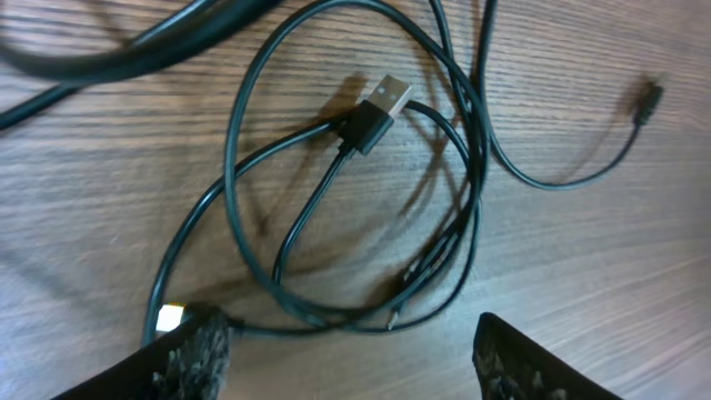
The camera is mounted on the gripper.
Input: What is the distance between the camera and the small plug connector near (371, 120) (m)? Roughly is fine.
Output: 0.13 meters.
